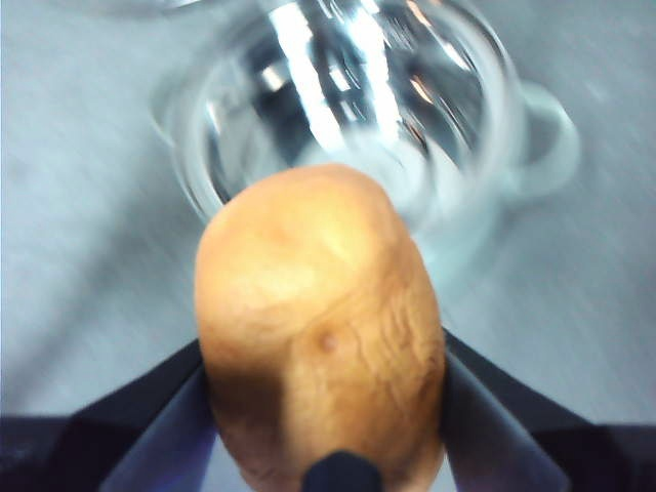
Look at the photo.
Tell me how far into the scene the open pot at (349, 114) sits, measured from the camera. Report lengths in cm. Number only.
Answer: 40.9
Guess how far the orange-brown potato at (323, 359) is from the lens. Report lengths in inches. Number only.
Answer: 3.4
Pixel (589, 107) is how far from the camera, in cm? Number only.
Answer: 43.7
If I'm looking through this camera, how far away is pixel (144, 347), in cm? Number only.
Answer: 43.3
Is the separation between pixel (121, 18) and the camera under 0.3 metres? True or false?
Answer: false
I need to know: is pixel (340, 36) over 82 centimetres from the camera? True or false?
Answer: false
